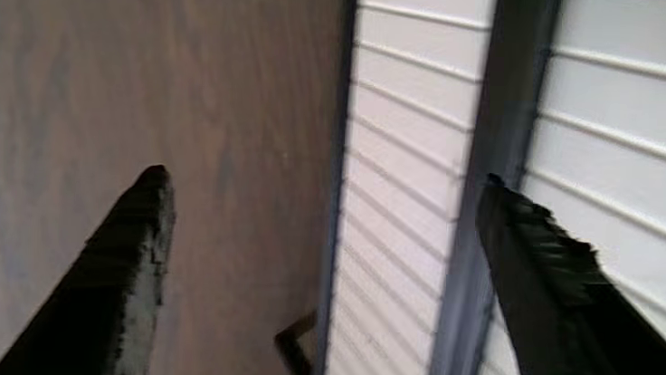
The surface at (506, 107) is at a depth of 8.7 inches.
Between the handle bar located at (499, 124) and the surface at (453, 109), the one that comes first in depth is the handle bar located at (499, 124).
Seen from the camera, of the surface at (426, 40) and the surface at (295, 98) the further one is the surface at (295, 98).
The estimated distance from the surface at (295, 98) to the handle bar located at (499, 124) is 10.6 inches.
Looking through the camera, the surface at (343, 110) is about 14.6 inches away.
Depth-wise, of the surface at (527, 153) and the surface at (585, 270), the nearer is the surface at (585, 270).
